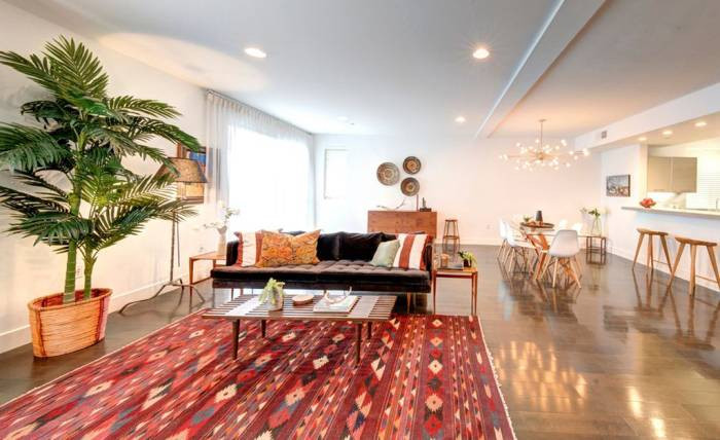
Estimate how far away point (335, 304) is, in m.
2.46
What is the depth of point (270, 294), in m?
2.48
